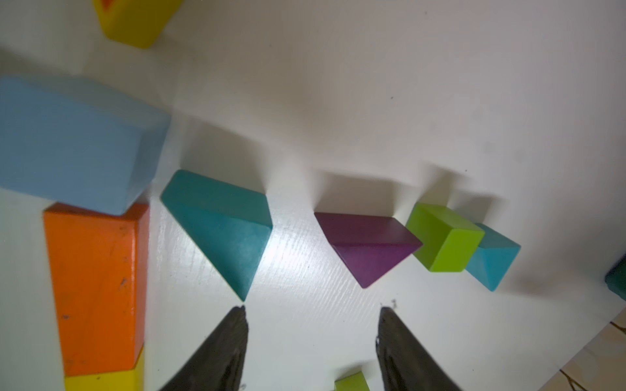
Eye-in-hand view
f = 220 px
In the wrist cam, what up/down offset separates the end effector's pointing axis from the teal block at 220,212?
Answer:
up 0.044 metres
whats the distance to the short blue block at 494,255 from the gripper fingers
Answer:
roughly 0.135 metres
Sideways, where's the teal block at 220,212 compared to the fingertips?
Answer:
left 0.035 metres
